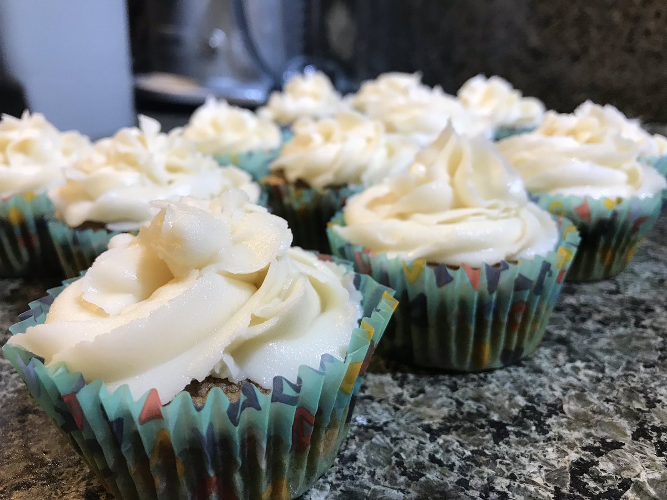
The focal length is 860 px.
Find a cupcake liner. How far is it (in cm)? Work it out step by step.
Pixel: (466, 304)
Edges: (333, 253), (553, 304)
Span in the image = √((553 - 333)² + (304 - 253)²) = 226 px
Real span ≈ 5.8 cm
Depth = focal length × real span / span in the image = 860 × 5.8 / 226 = 22.1 cm
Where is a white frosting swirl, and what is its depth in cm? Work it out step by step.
Pixel: (199, 303)
Edges: (9, 340), (351, 282)
Span in the image = √((351 - 9)² + (340 - 282)²) = 347 px
Real span ≈ 7.3 cm
Depth = focal length × real span / span in the image = 860 × 7.3 / 347 = 18.1 cm
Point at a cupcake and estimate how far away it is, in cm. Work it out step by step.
Pixel: (459, 256)
Edges: (403, 174), (523, 356)
Span in the image = √((523 - 403)² + (356 - 174)²) = 218 px
Real span ≈ 5.7 cm
Depth = focal length × real span / span in the image = 860 × 5.7 / 218 = 22.5 cm
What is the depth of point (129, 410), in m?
0.17
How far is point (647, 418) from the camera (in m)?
0.21
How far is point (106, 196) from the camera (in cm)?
24.5
